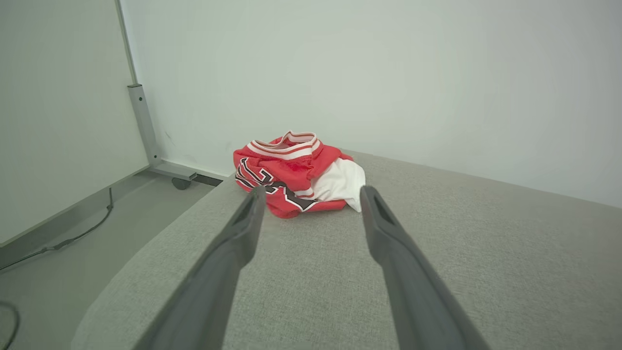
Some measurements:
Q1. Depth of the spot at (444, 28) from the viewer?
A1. Looks like 0.517 m.

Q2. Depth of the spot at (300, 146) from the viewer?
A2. Looks like 0.305 m.

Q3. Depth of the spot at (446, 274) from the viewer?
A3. Looks like 0.240 m.

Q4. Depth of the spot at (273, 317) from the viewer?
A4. Looks like 0.204 m.

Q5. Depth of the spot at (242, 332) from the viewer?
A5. Looks like 0.195 m.

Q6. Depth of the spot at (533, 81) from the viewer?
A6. Looks like 0.507 m.

